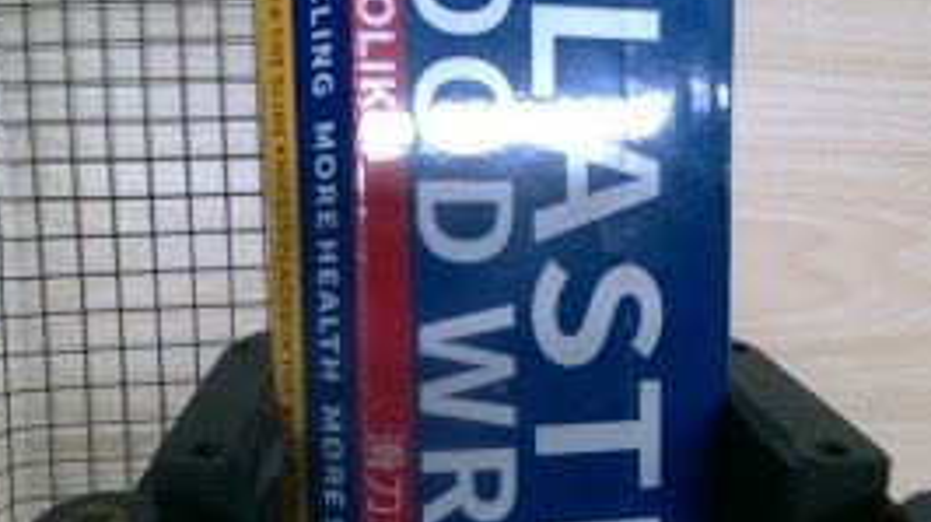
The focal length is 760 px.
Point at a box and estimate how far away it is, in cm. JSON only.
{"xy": [495, 50], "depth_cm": 7.5}
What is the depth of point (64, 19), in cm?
25.4
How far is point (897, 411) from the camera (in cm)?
29.3
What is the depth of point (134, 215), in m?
0.262
